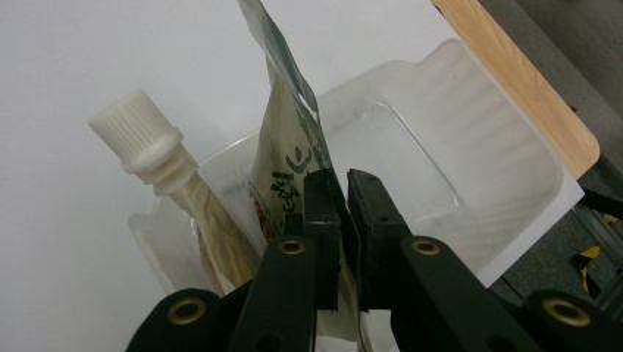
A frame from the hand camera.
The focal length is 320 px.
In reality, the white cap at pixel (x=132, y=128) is 1.8 centimeters wide.
